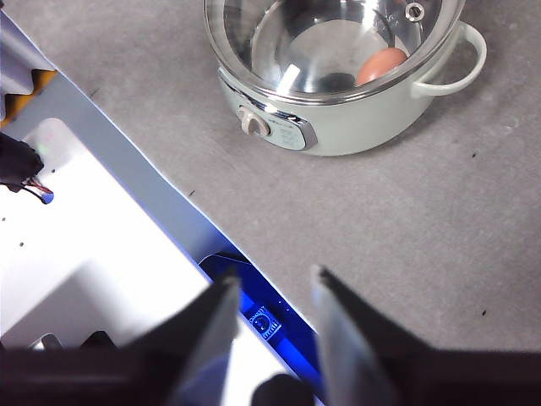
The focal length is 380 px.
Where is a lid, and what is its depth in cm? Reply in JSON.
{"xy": [297, 51], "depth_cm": 45.9}
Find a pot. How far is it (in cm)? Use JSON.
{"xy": [313, 84], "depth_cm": 44.5}
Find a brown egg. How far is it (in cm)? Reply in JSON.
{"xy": [387, 58], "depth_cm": 37.6}
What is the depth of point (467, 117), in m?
0.428
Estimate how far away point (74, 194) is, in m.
0.486
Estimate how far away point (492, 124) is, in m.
0.421
